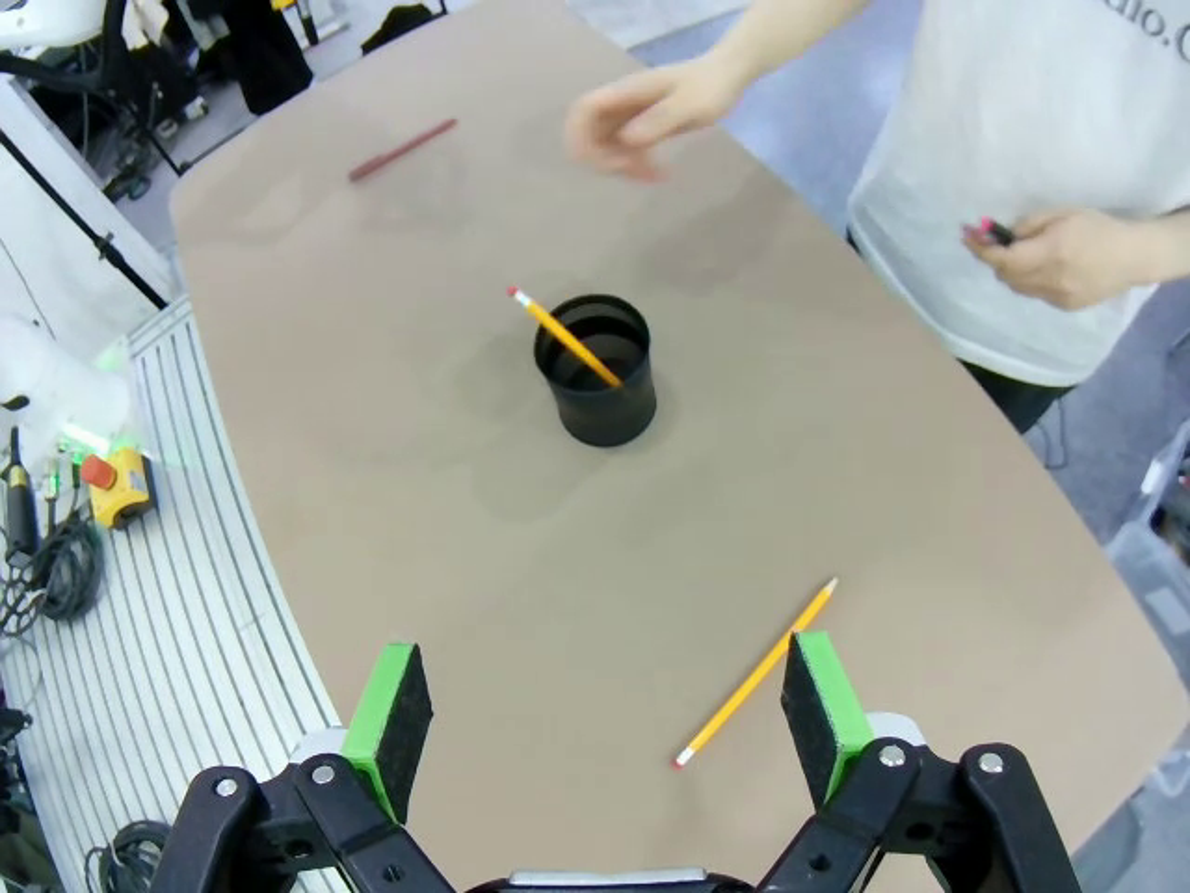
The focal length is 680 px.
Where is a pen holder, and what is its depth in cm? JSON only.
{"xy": [601, 413], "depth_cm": 49.2}
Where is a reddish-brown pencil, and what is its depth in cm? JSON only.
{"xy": [378, 162], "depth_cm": 70.6}
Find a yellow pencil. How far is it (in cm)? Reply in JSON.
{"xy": [820, 599], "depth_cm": 47.5}
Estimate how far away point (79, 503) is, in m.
0.730
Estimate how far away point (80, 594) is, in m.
0.688
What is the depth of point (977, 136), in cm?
47.5
